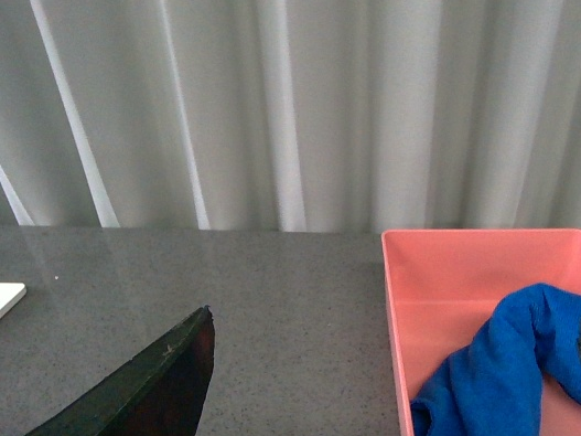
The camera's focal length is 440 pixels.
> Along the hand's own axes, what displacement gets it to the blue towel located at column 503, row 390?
Right by 113 mm; down by 223 mm; forward by 162 mm.
